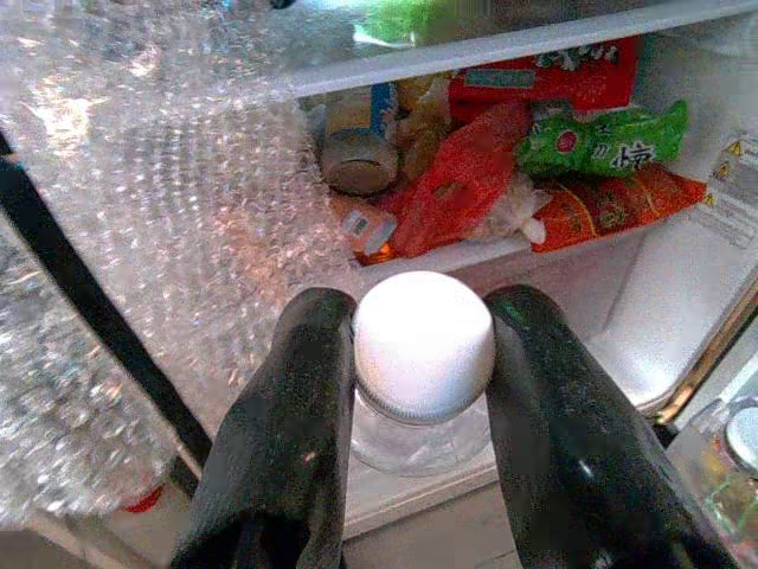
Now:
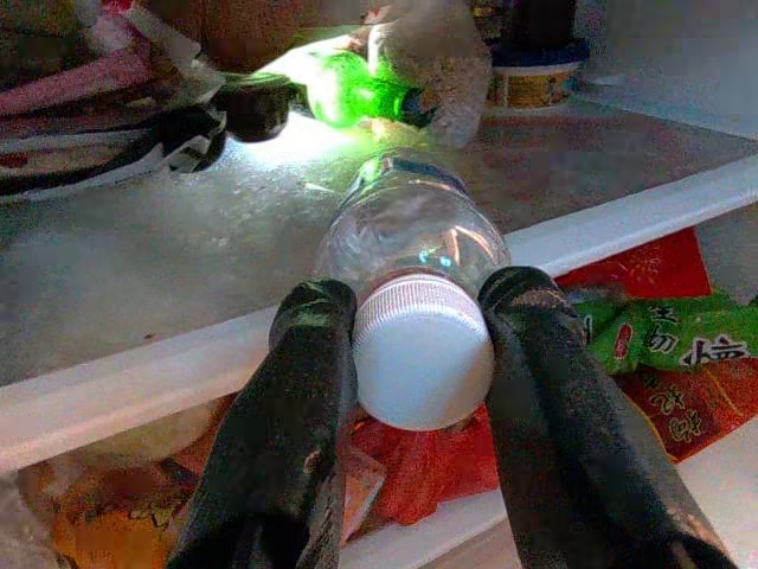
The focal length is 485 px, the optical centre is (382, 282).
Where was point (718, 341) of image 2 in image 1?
[635, 146]
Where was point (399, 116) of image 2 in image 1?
out of view
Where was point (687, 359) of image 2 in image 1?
[615, 163]
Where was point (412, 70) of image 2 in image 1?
out of view
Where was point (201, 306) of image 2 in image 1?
[294, 71]
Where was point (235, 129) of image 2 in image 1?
out of view
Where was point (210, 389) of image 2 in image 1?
[304, 96]
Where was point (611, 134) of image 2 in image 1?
out of view
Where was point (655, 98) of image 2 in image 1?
out of view
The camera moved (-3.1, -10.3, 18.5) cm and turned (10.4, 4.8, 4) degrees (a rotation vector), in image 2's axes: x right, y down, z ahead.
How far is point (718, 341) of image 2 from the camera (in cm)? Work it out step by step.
In image 1: (635, 146)
Lens distortion: small
Without the rotation = (635, 146) rotated by (-10.4, -4.8, -4) degrees = (571, 226)
Shift in x = 571 − 718 = -147 px
Pixels from centre = 571 − 382 = 189 px
Depth = (focal length × move right − pixels from centre × move ahead) / shift = (485 × (-3.1) − 189 × 18.5) / (-147) = (-1503.5 − 3496.5) / (-147) = -5000 / (-147) = 34.0 cm
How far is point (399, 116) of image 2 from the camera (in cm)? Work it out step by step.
In image 1: out of view, so can't triangulate
Depth by eye ≈ 38.8 cm
